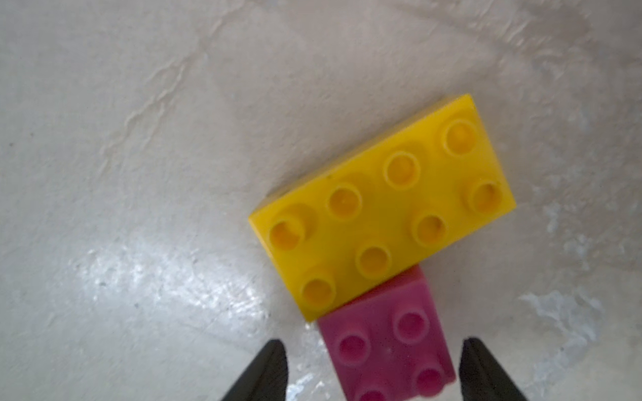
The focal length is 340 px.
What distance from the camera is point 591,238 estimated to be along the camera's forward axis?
0.348 feet

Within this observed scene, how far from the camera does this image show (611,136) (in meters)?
0.097

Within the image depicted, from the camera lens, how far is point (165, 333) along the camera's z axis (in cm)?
12.4

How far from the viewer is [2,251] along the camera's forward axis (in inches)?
4.75

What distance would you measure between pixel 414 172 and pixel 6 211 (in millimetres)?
120

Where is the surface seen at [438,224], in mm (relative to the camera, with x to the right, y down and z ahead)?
(31, 6, 88)

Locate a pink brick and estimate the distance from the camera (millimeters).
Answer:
(388, 357), 98 millimeters

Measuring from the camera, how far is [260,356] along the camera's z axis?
0.313 feet

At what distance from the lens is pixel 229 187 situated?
111 millimetres

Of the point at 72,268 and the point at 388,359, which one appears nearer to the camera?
the point at 388,359

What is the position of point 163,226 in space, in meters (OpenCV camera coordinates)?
(-0.047, 0.007, 0.115)

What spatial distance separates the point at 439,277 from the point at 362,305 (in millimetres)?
34

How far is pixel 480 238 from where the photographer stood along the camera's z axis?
109 mm

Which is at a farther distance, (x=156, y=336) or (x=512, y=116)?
(x=156, y=336)

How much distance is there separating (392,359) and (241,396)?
40 millimetres

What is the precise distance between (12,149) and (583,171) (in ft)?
0.573

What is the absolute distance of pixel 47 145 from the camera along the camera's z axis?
112mm
